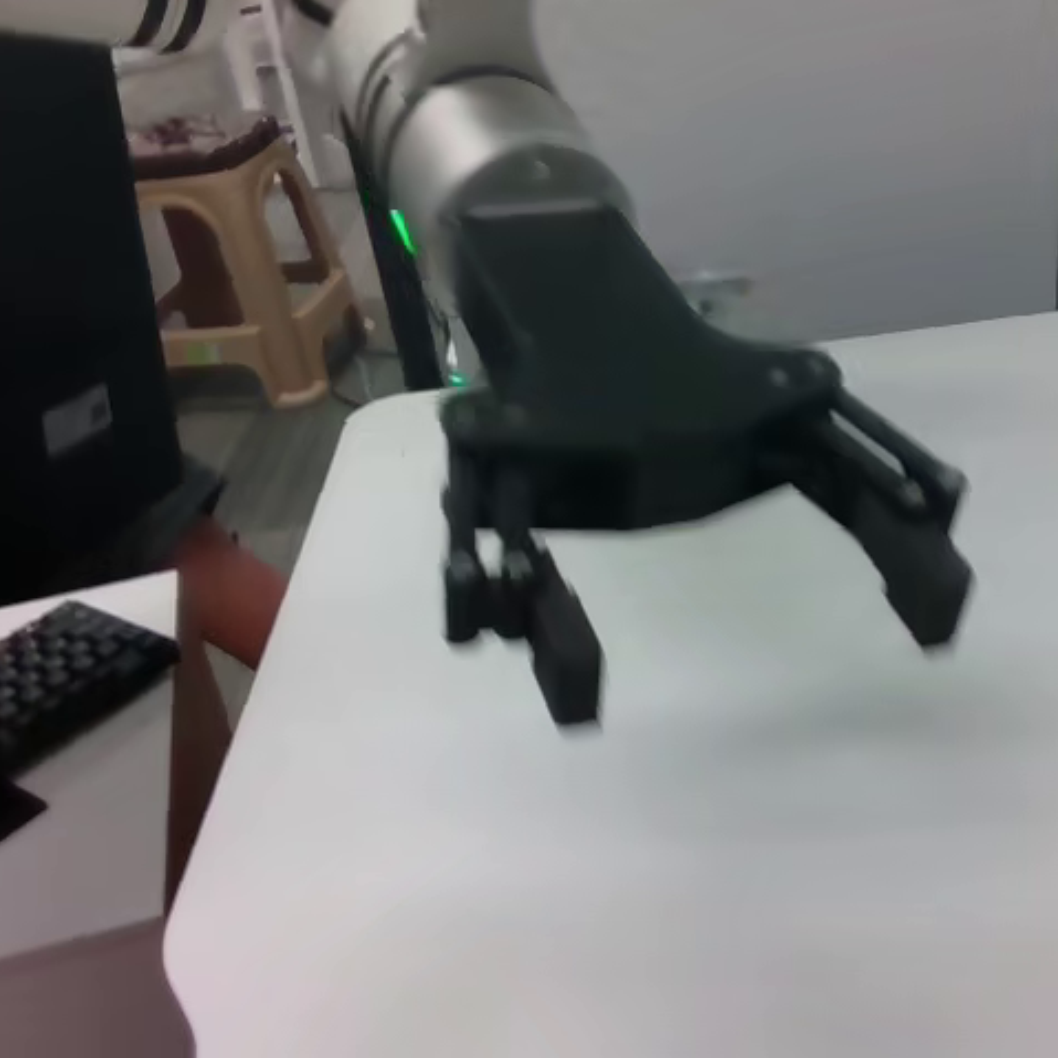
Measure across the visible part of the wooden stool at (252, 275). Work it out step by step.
Actual size ≈ 47.2 cm
Endpoints: (226, 128), (275, 404)
Size in the image = √((275 - 226)² + (404 - 128)²) = 280 px
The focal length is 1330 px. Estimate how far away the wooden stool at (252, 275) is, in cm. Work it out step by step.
Distance from the camera = focal length × actual size / size in the image = 1330 × 47.2 / 280 = 224.2 cm
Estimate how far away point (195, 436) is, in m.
2.361
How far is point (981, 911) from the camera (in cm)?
39.0
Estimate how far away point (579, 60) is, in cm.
75.5
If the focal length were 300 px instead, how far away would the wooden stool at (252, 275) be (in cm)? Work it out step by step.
Distance from the camera = focal length × actual size / size in the image = 300 × 47.2 / 280 = 50.6 cm
